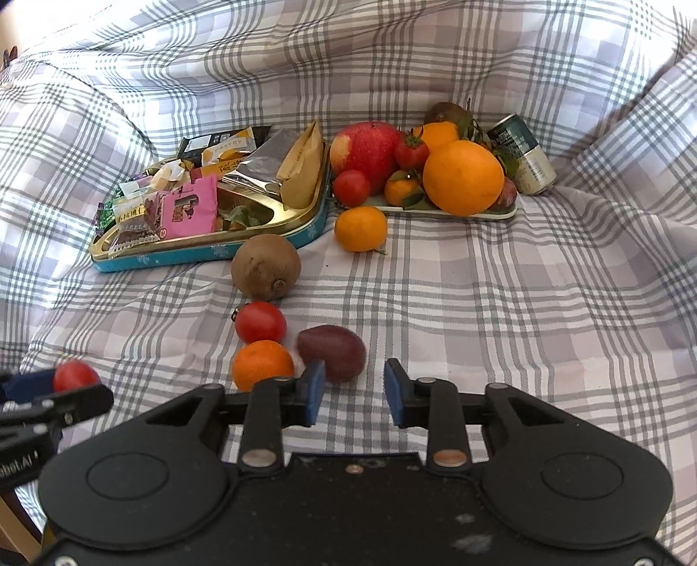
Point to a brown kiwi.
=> [266, 267]
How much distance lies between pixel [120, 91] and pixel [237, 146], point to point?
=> Approx. 249 millimeters
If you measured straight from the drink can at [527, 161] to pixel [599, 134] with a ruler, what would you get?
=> Approx. 103 millimeters
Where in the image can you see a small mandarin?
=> [262, 365]
